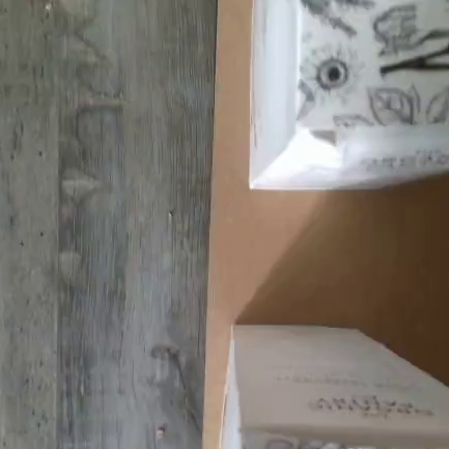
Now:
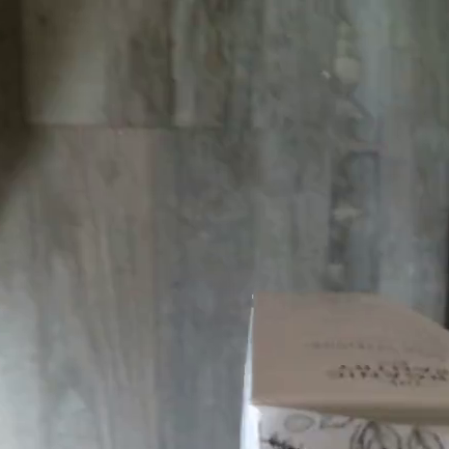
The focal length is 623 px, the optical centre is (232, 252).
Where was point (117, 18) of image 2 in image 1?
out of view
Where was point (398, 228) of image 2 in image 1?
[149, 206]
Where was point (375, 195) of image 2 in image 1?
[118, 162]
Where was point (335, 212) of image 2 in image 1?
[65, 183]
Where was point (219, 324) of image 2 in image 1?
out of view
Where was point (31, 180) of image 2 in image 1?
out of view
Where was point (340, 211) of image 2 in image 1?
[72, 181]
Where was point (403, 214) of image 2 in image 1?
[155, 187]
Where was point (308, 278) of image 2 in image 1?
[30, 271]
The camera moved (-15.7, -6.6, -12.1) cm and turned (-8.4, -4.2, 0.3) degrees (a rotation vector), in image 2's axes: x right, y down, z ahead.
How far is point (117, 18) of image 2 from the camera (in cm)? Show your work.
In image 1: out of view, so can't triangulate
Estimated depth ≈ 47.9 cm
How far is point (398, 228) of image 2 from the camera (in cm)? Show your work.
In image 1: (149, 206)
Lens distortion: small
Without the rotation = (149, 206) rotated by (8.4, 4.2, -0.3) degrees = (193, 113)
Shift in x = 193 - 398 = -205 px
Pixels from centre = 193 - 232 = -39 px
Depth = (focal length × move right - pixels from centre × move ahead) / shift = (623 × (-15.7) - (-39) × (-12.1)) / (-205) = (-9781.1 - 471.9) / (-205) = -10253 / (-205) = 50.0 cm
